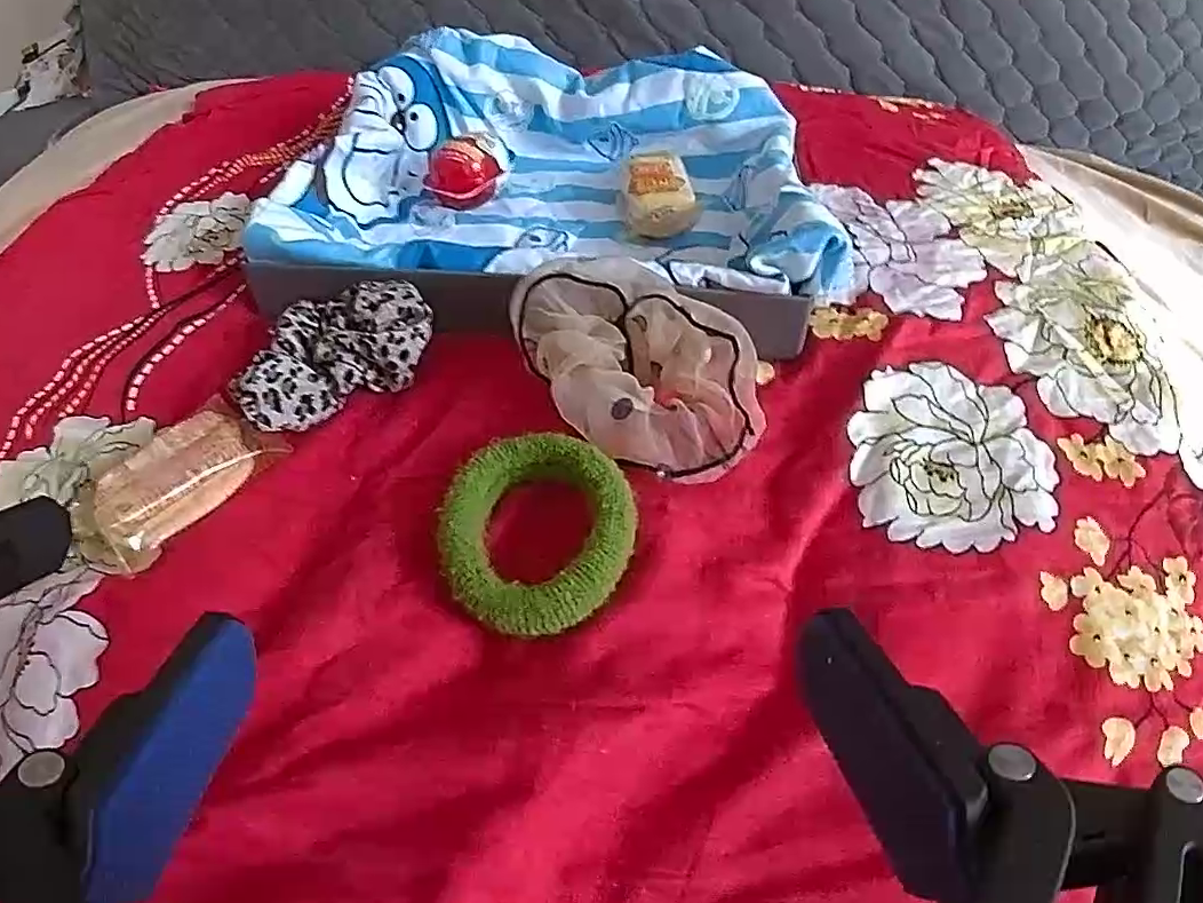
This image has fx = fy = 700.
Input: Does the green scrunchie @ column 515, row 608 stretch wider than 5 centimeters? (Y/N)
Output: Y
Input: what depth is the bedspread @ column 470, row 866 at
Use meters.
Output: 0.167 meters
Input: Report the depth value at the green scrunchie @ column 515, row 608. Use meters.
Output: 0.229 meters
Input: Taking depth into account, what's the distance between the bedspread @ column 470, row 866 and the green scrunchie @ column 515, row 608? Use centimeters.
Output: 8.8 centimeters
